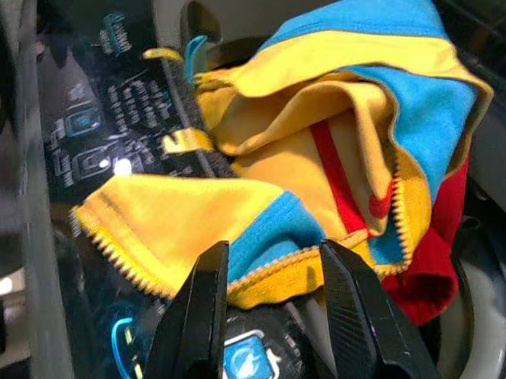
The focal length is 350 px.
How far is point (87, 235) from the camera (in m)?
0.15
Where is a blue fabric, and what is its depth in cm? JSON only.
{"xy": [413, 17], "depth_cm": 20.8}
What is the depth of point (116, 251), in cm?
14.2
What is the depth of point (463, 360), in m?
0.29
